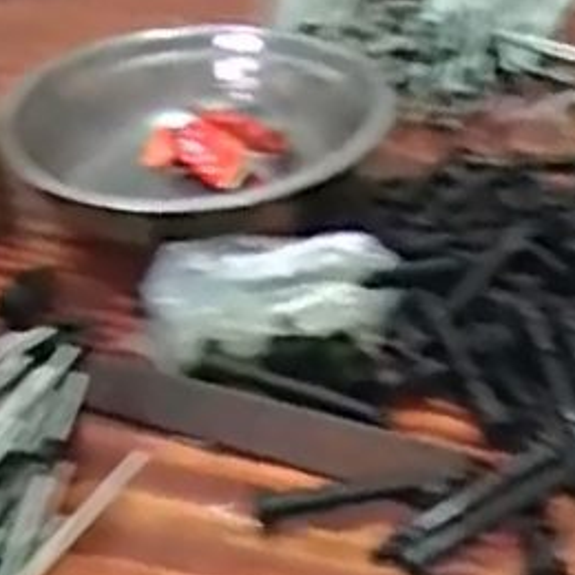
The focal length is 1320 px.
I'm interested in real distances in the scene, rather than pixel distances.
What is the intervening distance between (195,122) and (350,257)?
0.735ft

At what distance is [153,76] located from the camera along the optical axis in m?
0.841

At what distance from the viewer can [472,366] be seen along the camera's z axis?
24.32 inches

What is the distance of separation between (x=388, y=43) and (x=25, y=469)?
47.2 centimetres

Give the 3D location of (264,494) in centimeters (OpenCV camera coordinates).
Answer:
(-1.0, 9.0, 57.1)

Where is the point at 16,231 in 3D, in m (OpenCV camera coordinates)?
(-0.169, -0.035, 0.821)

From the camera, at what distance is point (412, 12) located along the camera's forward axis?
95.9 cm

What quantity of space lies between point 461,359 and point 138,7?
649mm

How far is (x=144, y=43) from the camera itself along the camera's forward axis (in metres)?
0.837

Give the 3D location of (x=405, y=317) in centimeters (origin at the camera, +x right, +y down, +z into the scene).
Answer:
(5.8, 1.5, 64.6)

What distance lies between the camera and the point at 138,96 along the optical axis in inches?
32.97

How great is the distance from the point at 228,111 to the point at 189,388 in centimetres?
25.1

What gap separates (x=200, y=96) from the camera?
0.858 m

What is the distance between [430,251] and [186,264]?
5.11 inches

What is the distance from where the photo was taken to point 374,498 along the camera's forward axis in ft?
1.844

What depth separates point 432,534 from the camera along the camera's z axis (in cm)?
54.4

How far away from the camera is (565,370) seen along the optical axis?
24.04 inches

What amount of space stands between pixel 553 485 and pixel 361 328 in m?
0.144
